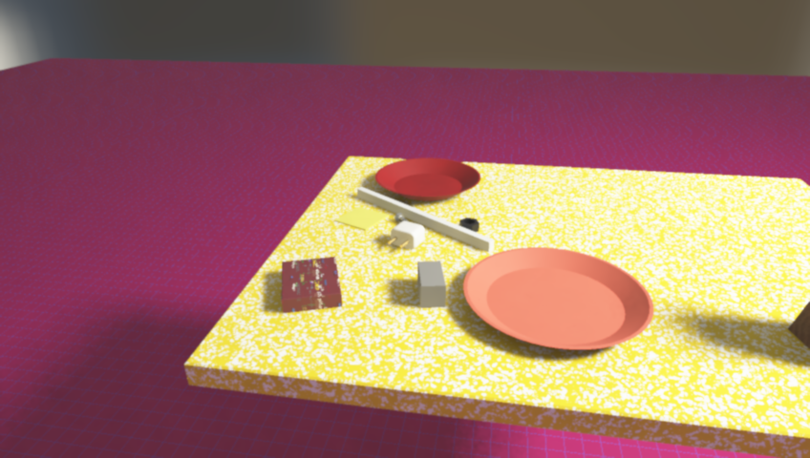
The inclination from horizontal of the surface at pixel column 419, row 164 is 34 deg.
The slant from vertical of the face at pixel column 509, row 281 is 90 deg.
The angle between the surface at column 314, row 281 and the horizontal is 0 deg.
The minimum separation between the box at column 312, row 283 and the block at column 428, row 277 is 9 centimetres.
